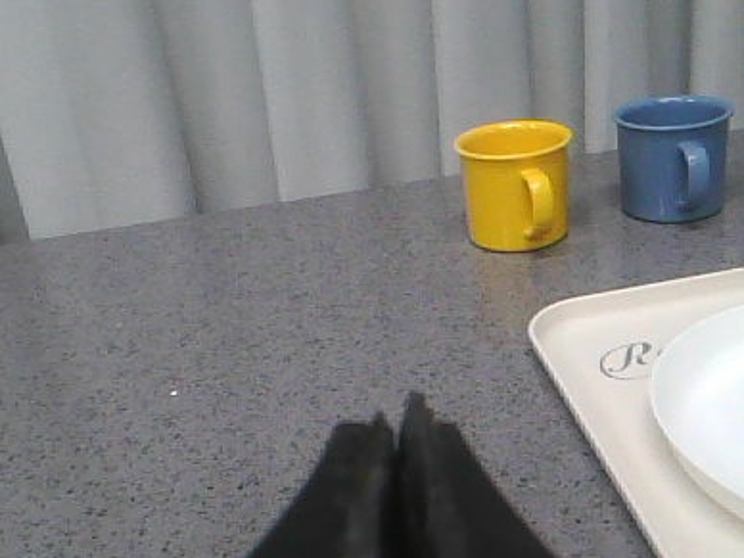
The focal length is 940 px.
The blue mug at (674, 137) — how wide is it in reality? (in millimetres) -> 67 mm
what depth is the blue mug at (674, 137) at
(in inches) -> 23.9 in
